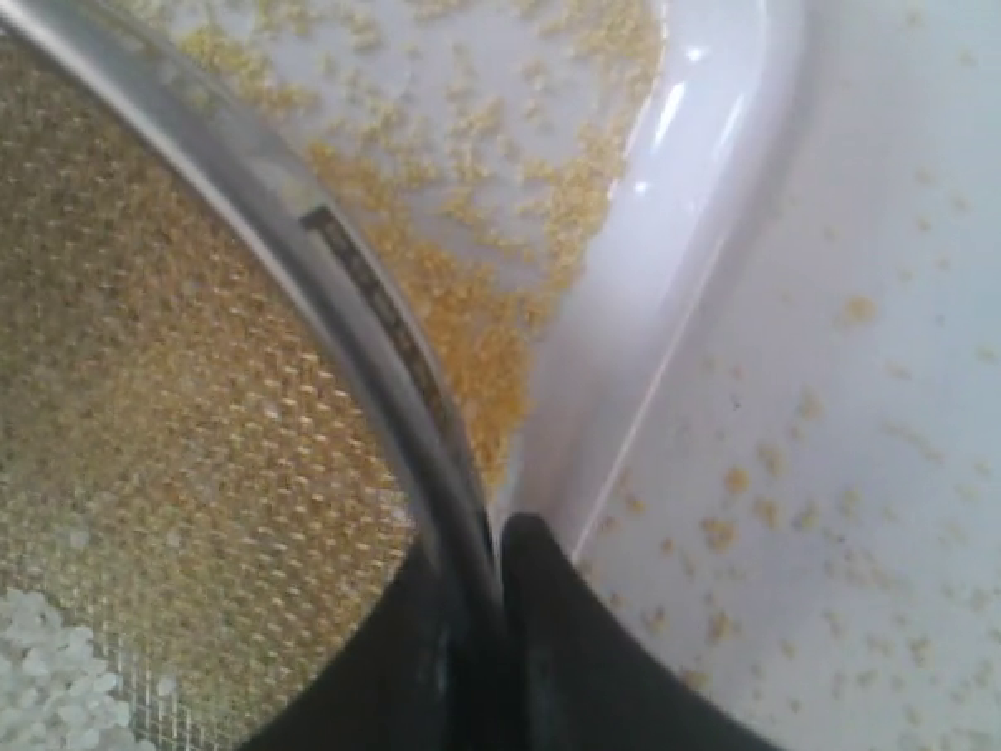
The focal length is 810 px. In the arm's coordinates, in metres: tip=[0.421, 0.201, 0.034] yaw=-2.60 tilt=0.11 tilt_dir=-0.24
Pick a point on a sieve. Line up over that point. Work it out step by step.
Sieve: pixel (203, 446)
Where the gripper would land: (479, 594)
Error right in the image ~ -0.044 m
Error up in the image ~ 0.017 m
Image right, in the arm's axes = (cos(yaw), sin(yaw)) = (cos(-2.60), sin(-2.60)) = (-0.857, -0.516)
Image up, in the arm's axes = (-sin(yaw), cos(yaw)) = (0.516, -0.857)
Move = error right * image right + error up * image up = -0.044 * (-0.857, -0.516) + 0.017 * (0.516, -0.857) = (0.046, 0.008) m
Goal = tip + move = (0.421, 0.201) + (0.046, 0.008) = (0.467, 0.209) m
Distance to move = sqrt(0.046**2 + 0.008**2) = 0.047 m
Lined up already (within 0.02 m)? 0.047 >= 0.02, so no
